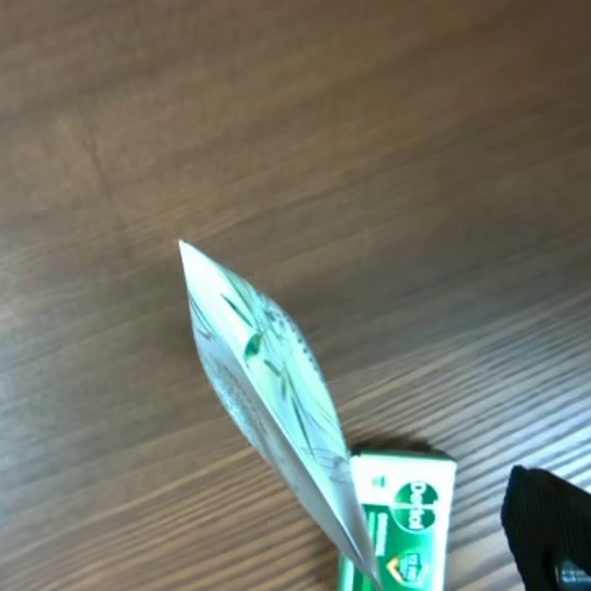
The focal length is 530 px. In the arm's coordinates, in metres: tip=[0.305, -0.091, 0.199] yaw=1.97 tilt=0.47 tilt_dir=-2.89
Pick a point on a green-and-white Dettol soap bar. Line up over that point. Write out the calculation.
Green-and-white Dettol soap bar: pixel (404, 478)
Where the gripper would land: (237, 366)
Offset right in the image ~ 0.089 m
Offset up in the image ~ -0.057 m
Image right, in the arm's axes = (cos(yaw), sin(yaw)) = (cos(1.97), sin(1.97)) = (-0.389, 0.921)
Image up, in the arm's axes = (-sin(yaw), cos(yaw)) = (-0.921, -0.389)
Move = offset right * image right + offset up * image up = 0.089 * (-0.389, 0.921) + (-0.057) * (-0.921, -0.389) = (0.018, 0.104) m
Goal = tip + move = (0.305, -0.091) + (0.018, 0.104) = (0.323, 0.013) m
Distance to move = sqrt(0.018**2 + 0.104**2) = 0.106 m
Lined up before the move (within 0.02 m)? 0.106 >= 0.02, so no
